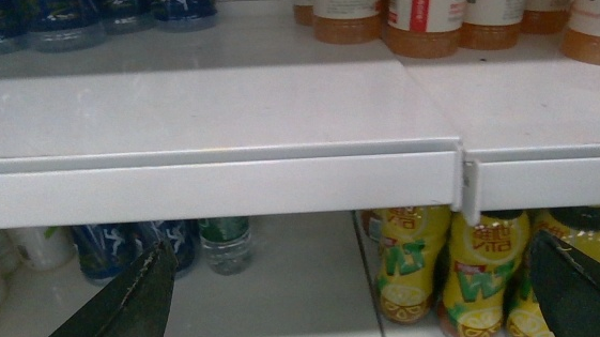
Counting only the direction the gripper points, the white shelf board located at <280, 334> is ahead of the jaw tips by 24 cm.
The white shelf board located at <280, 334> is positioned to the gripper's left.
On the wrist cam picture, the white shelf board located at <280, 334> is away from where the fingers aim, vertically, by 34 cm down.
